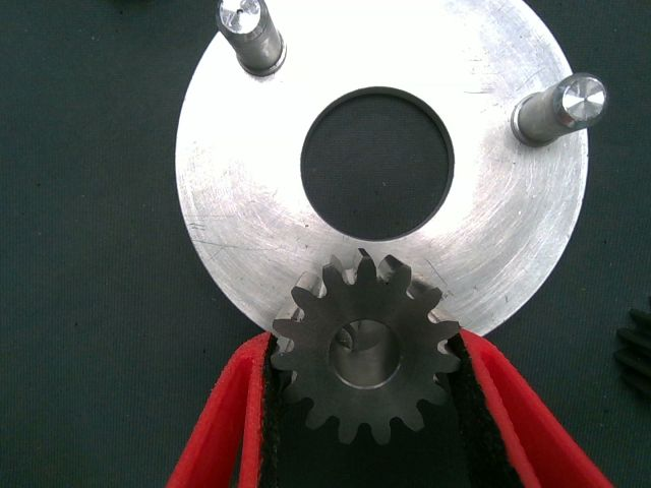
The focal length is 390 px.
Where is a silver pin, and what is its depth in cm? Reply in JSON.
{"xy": [568, 107], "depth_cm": 10.3}
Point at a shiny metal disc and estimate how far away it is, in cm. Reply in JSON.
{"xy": [471, 56], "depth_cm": 12.8}
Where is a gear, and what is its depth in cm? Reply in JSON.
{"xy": [362, 350], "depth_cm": 9.5}
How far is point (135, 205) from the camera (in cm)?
14.3
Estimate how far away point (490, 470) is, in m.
0.067
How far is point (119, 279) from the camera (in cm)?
14.6
